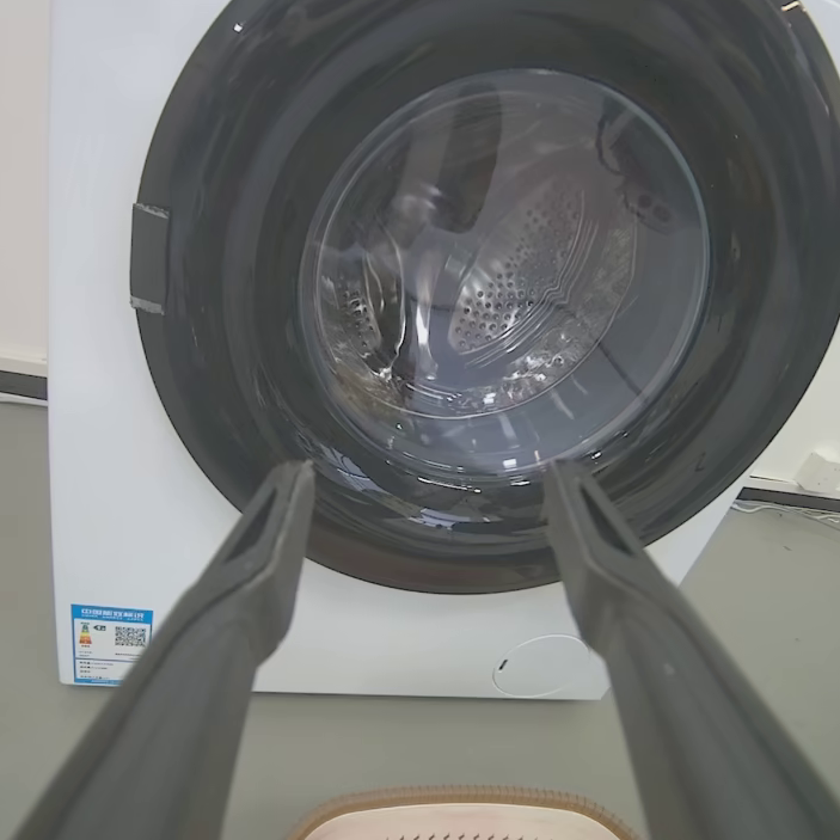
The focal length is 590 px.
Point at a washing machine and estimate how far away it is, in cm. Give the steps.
Position in the image: (478, 220)
Endpoints: (49, 339), (828, 339)
Size in pixels = 828 − 49 = 779 px
Physical size ≈ 54.7 cm
Distance = focal length × physical size ÷ size in pixels = 590 × 54.7 ÷ 779 = 41.4 cm
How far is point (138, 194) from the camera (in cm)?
33.4
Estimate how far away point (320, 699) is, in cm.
60.4
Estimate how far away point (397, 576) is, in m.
0.46
